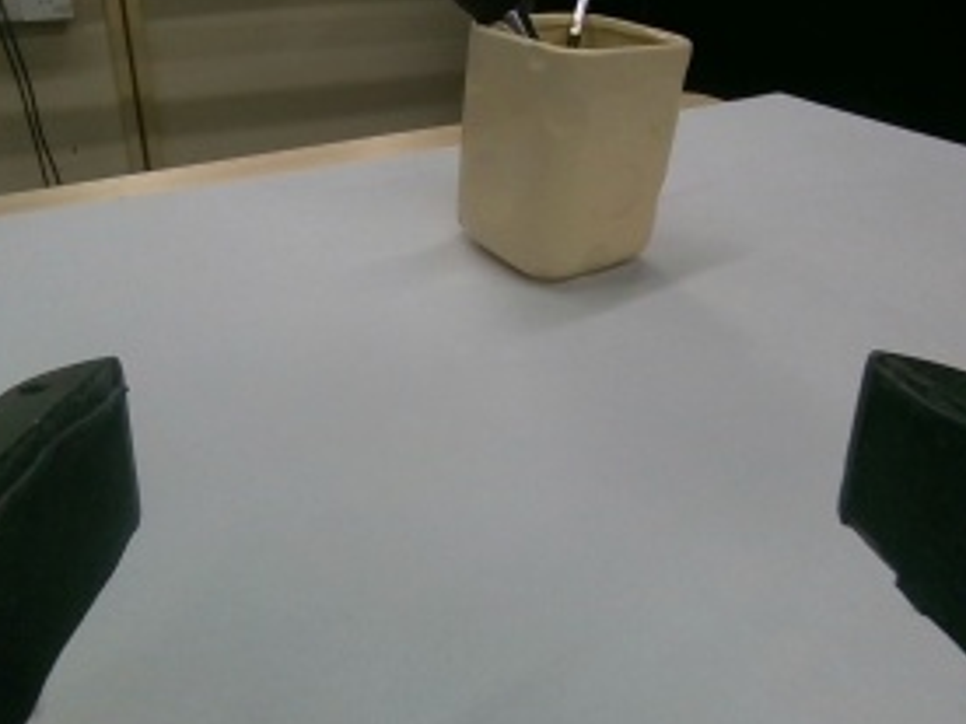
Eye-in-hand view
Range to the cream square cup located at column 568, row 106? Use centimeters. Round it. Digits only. 32
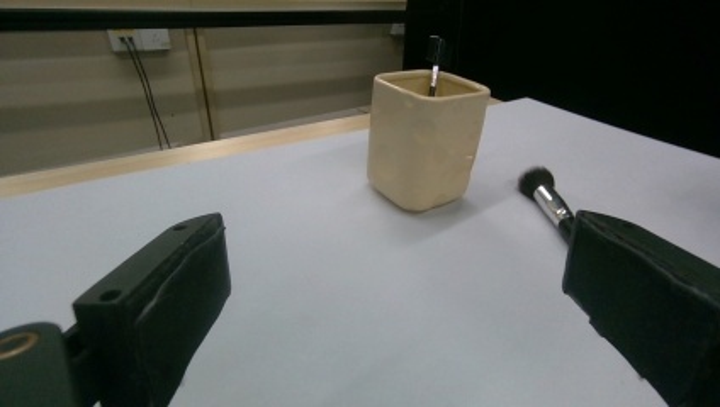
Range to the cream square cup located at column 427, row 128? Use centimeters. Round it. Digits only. 29
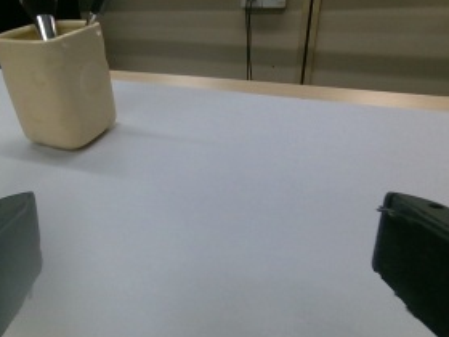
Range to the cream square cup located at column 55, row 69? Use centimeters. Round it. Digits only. 30
